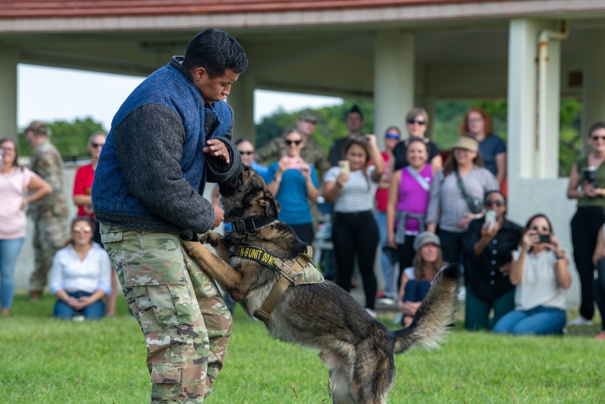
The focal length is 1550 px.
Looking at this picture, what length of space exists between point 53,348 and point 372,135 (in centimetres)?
567

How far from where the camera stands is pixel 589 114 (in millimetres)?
28869

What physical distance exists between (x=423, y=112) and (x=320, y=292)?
34.7ft

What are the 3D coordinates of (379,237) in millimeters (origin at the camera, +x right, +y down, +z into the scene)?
(918, 425, 18497)

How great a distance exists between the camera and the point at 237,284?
845 cm

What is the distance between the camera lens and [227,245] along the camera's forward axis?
29.6ft

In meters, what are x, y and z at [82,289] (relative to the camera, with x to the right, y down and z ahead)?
(-2.61, 1.03, 18.43)

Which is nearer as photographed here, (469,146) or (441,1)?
(469,146)

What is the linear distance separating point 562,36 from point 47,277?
8.45 m

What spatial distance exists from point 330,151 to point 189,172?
15.5 metres

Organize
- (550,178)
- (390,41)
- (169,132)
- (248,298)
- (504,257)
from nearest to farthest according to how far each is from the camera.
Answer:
(169,132) < (248,298) < (504,257) < (550,178) < (390,41)

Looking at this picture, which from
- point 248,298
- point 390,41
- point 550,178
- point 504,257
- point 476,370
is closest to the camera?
point 248,298

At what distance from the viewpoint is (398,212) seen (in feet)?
60.5

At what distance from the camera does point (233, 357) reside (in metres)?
13.4

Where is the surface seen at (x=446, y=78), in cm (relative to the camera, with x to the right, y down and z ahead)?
(361, -309, 3892)

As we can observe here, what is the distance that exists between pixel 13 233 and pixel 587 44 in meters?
12.8

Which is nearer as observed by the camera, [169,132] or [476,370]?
[169,132]

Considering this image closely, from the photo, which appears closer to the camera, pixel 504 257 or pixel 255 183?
pixel 255 183

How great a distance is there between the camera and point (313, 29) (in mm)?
23691

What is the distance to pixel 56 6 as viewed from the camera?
2430cm

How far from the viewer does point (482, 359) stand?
44.1 ft

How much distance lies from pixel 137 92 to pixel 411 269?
1060 centimetres

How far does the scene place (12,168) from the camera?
19722mm
